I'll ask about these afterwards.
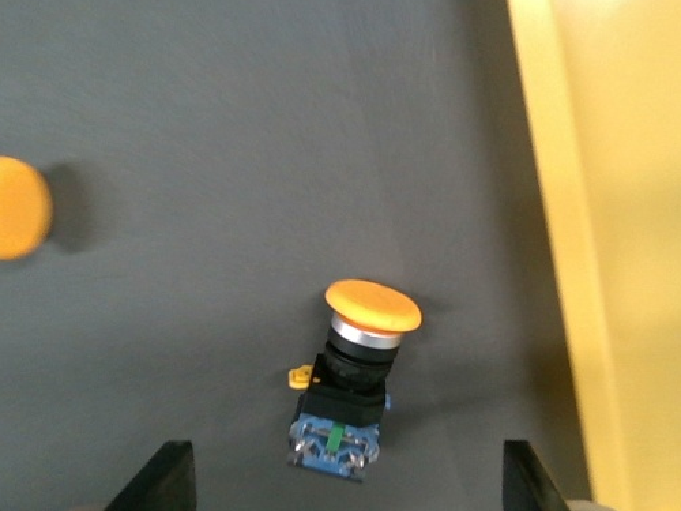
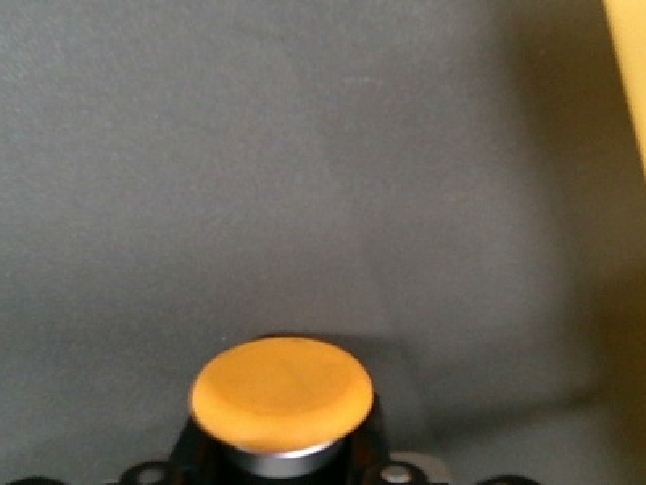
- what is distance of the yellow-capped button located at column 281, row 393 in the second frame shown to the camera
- 13.5 cm.
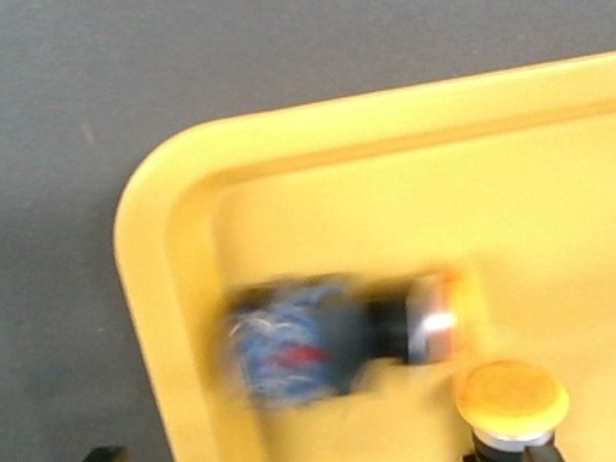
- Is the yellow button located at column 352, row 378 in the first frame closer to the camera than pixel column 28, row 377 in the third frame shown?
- Yes.
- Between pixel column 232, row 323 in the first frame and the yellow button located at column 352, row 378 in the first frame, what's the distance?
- 6.0 cm.
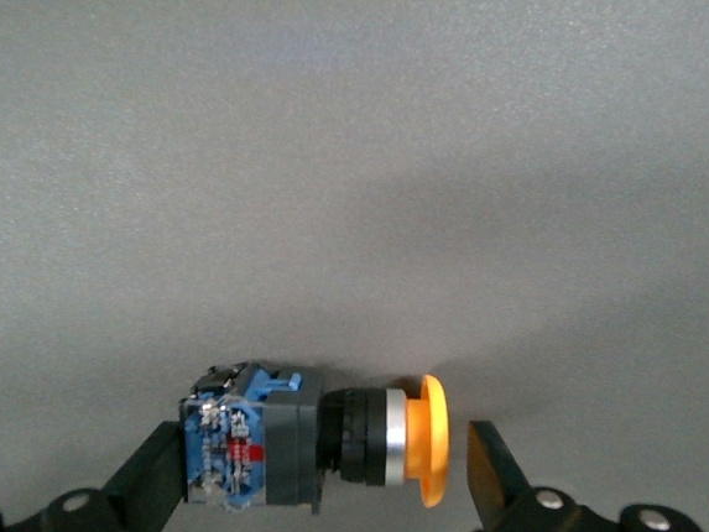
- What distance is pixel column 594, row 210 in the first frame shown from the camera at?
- 21.5 cm.
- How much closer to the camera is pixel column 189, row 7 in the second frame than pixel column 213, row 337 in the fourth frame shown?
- 2.2 cm.
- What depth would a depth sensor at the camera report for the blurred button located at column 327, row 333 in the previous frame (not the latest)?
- 22.2 cm.
